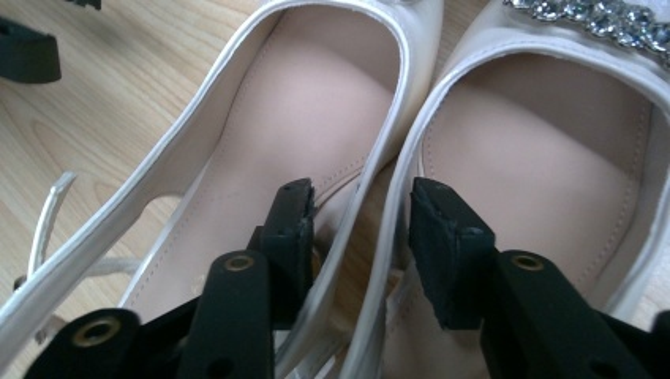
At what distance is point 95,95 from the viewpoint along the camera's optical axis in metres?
0.183

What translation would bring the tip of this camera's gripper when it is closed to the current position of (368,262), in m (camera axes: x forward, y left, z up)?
(0.017, -0.004, -0.019)

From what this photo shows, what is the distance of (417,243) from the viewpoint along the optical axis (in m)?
0.095

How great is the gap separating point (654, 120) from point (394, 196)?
0.076m

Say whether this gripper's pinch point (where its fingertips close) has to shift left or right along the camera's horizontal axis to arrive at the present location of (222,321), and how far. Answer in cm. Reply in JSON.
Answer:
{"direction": "left", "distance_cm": 2.7}

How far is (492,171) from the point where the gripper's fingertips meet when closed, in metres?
0.046

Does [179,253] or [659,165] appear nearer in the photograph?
[659,165]

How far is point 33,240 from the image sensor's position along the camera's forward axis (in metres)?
0.185

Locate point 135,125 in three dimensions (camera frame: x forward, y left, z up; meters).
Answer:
(0.175, 0.101, 0.033)

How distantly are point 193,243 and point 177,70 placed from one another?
0.288 ft

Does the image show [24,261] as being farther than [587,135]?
Yes

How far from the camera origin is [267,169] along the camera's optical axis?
145 millimetres

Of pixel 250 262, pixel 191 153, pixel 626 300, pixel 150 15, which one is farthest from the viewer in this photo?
pixel 150 15

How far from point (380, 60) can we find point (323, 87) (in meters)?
0.025

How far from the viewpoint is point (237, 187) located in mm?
149

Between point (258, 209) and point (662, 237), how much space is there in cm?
13.1

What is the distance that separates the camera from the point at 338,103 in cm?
13.7

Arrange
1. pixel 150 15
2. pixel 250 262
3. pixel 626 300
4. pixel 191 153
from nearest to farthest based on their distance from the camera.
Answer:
pixel 250 262
pixel 626 300
pixel 191 153
pixel 150 15

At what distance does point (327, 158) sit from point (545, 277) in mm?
87

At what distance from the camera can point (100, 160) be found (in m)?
0.178

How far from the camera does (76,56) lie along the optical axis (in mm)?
188

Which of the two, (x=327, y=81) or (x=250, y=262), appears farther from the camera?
(x=327, y=81)

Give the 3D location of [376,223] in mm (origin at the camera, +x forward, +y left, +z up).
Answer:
(129, -16, -12)

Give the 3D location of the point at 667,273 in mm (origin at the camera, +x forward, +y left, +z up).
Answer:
(98, -96, -24)

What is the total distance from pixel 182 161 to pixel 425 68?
0.096 metres

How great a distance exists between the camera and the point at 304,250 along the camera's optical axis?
0.080 m

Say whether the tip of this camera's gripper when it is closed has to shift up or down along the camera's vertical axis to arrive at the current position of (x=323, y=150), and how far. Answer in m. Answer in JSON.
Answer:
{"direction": "up", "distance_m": 0.024}
